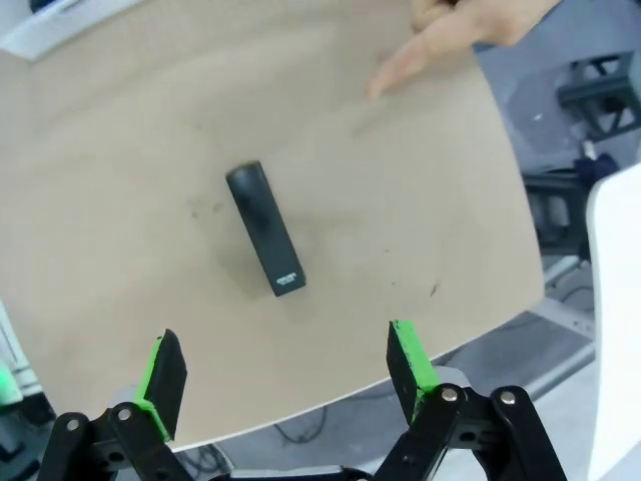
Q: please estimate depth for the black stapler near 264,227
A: Measured from the camera, the black stapler near 264,227 is 28.3 centimetres away.
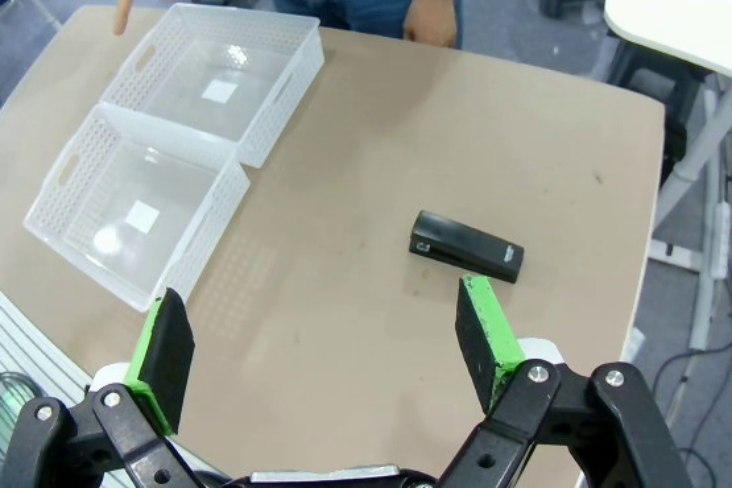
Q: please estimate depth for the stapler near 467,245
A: Measured from the camera, the stapler near 467,245 is 45.4 centimetres away.
